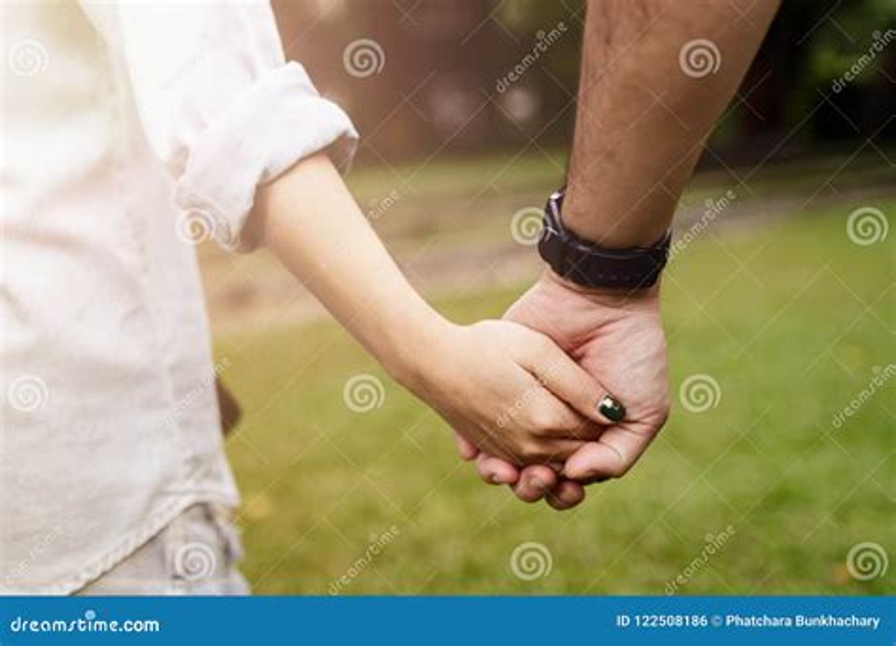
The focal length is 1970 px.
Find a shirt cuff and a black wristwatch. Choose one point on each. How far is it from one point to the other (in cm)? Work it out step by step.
Shirt cuff: at (258, 150), depth ≈ 91.0 cm
Black wristwatch: at (598, 257), depth ≈ 109.7 cm
Offset across the image ≈ 17.7 cm
Depth offset = 109.7 - 91.0 = 18.7 cm
Distance = sqrt(offset across the image^2 + depth offset^2) = sqrt(17.7^2 + 18.7^2) = 25.7 cm
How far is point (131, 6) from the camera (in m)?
0.897
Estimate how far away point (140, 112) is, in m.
0.905
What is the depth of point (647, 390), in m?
1.119
